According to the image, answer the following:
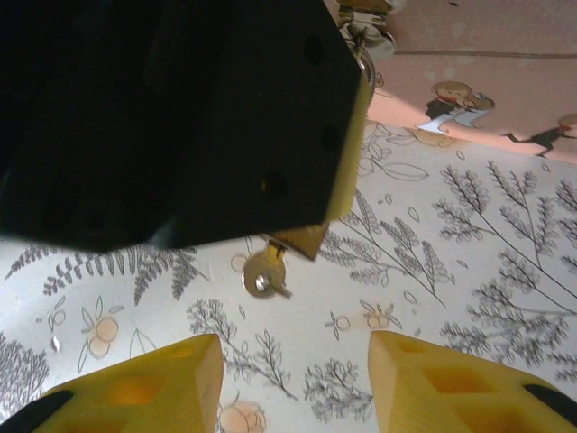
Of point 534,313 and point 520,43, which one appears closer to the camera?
point 520,43

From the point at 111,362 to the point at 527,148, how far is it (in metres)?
0.21

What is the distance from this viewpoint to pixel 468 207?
0.16 m

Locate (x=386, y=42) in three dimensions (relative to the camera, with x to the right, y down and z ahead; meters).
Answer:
(0.033, -0.059, 0.120)

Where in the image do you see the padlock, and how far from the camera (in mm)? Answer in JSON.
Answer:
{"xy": [302, 238], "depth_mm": 104}

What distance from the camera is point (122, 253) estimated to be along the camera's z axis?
0.17 meters

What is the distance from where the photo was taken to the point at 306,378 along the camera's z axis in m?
0.14

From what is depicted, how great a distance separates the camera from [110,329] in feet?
0.52

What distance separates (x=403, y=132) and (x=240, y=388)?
0.14m

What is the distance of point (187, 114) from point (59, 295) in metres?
0.15

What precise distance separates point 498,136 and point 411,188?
1.74 inches

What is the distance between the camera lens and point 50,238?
0.155 ft

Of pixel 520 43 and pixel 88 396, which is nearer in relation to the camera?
pixel 88 396

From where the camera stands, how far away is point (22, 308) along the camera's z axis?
0.16m

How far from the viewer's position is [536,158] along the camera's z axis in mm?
161

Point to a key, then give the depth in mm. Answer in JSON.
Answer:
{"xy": [263, 274], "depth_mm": 102}

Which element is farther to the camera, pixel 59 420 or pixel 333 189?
pixel 333 189

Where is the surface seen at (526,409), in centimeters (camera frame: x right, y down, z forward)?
(3.9, 3.2, 5.8)

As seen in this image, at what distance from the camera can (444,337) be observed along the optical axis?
14.5 centimetres
